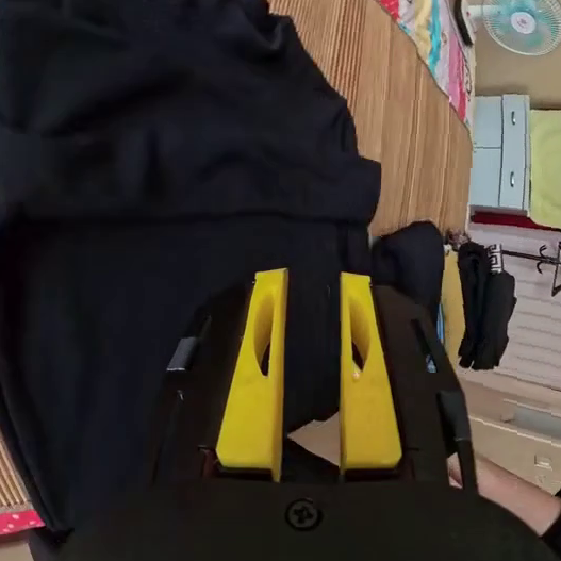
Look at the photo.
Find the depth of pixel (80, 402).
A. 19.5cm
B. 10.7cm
A
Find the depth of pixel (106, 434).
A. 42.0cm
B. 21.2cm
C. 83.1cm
B
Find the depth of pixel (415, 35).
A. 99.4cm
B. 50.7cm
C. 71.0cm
B
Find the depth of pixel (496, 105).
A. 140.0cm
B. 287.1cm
A
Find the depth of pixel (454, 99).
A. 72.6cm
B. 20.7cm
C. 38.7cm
A
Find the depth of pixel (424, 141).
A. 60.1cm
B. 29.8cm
A
